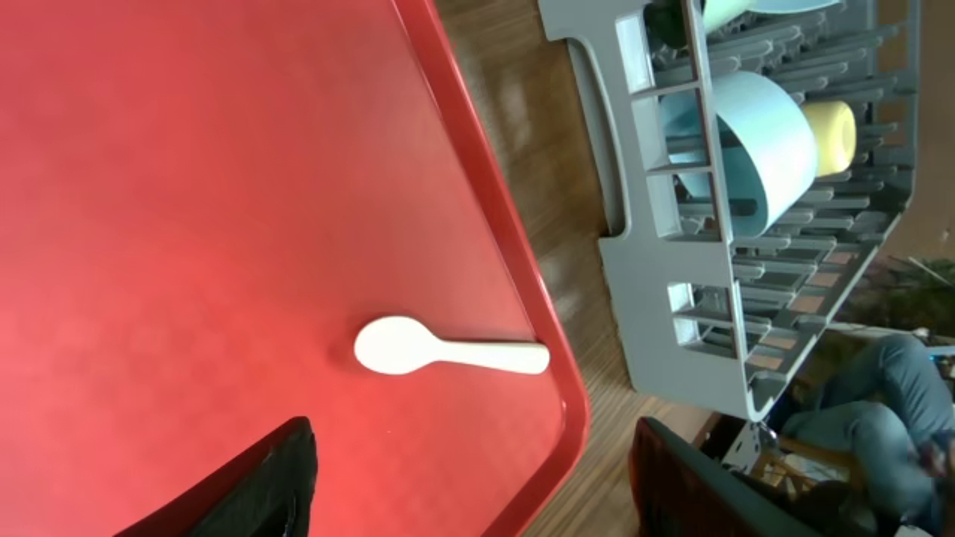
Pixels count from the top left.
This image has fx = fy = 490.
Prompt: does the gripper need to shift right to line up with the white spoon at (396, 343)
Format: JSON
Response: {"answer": false}

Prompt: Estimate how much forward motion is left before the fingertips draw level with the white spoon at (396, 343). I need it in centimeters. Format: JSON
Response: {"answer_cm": 15.6}

